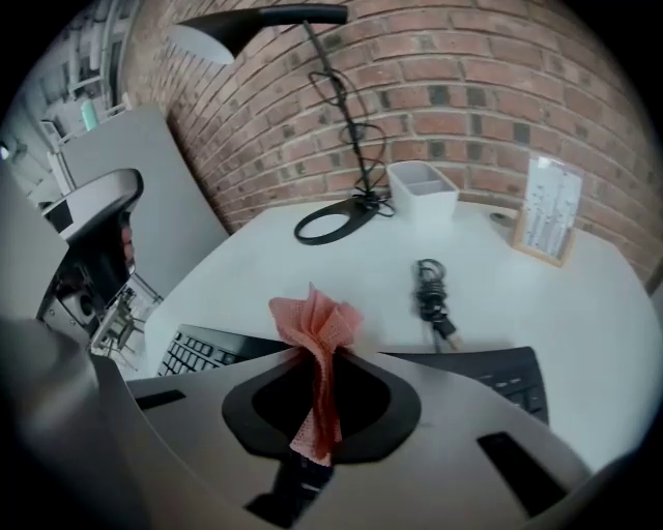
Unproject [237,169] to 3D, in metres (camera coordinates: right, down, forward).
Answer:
(-0.362, -0.397, 0.515)

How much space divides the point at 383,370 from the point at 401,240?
0.699 feet

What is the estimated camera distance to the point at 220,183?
617 millimetres

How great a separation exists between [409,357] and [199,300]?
0.365 metres

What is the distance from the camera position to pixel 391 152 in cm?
29.9

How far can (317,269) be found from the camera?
0.780 feet

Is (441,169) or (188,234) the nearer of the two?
(441,169)

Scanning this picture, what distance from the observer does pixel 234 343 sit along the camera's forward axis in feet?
0.496

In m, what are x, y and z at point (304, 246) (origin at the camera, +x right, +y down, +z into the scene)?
(-0.046, -0.041, 0.297)

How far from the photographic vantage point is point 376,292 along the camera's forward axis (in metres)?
0.180

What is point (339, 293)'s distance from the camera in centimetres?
19.4

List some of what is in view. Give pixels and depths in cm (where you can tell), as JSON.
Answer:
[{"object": "coiled cable", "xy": [436, 290]}, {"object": "pink cloth", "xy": [314, 336], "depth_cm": 10.2}]

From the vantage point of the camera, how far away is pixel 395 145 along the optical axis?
11.15 inches

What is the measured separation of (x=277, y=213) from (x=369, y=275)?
42.9 cm

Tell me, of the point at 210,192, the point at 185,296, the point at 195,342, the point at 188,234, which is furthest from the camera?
the point at 210,192

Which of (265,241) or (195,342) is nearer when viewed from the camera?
(195,342)

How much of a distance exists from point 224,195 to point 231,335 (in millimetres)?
794

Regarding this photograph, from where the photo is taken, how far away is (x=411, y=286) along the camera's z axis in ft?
0.562
